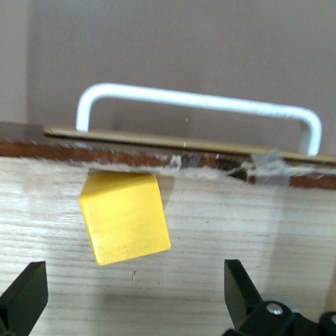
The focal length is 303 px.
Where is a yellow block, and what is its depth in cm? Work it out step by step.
Location: (126, 217)
Edge pixels: (84, 222), (162, 204)
Size in pixels = sqrt((162 - 84)**2 + (222 - 204)**2) = 80 px
Real size ~ 4.9 cm
Distance from the camera = focal length * real size / size in pixels = 303 * 4.9 / 80 = 18.6 cm
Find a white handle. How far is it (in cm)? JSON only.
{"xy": [201, 101], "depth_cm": 19.2}
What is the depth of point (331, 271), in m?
0.276
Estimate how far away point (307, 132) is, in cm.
20.6
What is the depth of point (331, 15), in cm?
31.9
